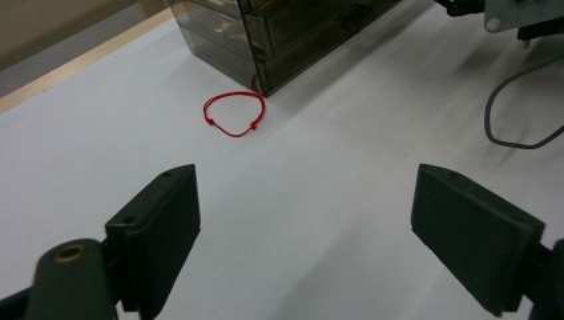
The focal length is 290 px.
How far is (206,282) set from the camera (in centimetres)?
16.1

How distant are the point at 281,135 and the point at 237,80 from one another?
0.083m

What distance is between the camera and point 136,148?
241mm

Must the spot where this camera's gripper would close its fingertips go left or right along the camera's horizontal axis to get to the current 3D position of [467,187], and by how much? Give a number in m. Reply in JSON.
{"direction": "right", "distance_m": 0.039}

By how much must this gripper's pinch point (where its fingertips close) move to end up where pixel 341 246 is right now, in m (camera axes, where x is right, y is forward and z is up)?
(0.023, 0.047, -0.040)

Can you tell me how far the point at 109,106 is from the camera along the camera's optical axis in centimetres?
28.7

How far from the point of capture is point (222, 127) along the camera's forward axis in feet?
0.783

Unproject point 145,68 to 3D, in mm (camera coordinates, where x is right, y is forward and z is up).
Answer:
(-152, 320, 102)

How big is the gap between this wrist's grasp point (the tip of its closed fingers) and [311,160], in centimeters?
8.9

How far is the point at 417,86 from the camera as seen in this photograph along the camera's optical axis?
0.230m

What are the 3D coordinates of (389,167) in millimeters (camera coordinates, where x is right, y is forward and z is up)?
(69, 187, -5)

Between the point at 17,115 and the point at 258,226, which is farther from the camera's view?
the point at 17,115

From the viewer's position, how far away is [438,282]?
141mm

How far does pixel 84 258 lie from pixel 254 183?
0.141m

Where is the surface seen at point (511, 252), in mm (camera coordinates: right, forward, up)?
(49, 62, -20)

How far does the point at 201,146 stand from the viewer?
0.230 meters

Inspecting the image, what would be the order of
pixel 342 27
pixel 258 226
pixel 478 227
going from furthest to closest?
pixel 342 27
pixel 258 226
pixel 478 227

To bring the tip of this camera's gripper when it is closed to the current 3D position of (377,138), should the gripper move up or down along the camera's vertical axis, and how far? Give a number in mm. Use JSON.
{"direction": "up", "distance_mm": 23}

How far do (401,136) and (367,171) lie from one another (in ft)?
0.126

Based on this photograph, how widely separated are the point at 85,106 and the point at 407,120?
1.005ft

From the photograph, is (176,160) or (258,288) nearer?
(258,288)

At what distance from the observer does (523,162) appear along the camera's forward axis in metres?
0.174

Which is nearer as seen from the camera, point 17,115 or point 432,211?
point 432,211

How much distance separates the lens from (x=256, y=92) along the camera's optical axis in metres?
0.255

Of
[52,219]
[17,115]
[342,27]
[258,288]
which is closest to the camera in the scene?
[258,288]

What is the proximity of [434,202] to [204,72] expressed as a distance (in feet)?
0.867

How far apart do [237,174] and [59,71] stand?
1.186 feet
